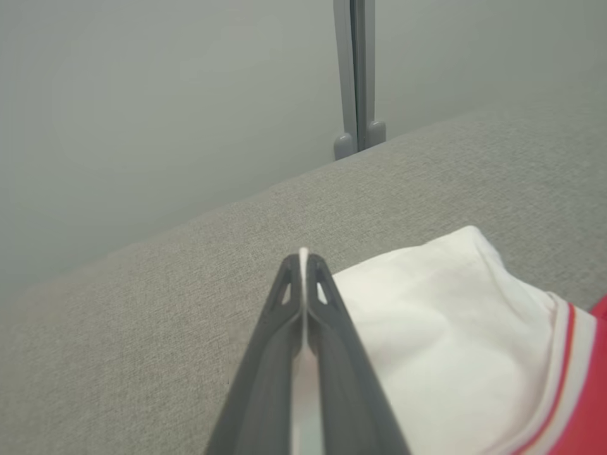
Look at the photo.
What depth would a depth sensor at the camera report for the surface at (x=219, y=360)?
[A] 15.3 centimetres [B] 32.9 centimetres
A
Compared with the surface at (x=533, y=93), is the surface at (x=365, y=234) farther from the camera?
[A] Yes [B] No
B
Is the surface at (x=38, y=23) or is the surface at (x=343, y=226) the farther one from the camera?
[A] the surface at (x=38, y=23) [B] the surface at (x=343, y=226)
A
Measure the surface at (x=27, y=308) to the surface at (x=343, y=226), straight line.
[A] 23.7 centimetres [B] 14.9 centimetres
A
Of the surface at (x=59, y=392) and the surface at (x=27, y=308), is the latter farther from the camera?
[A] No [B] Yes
B
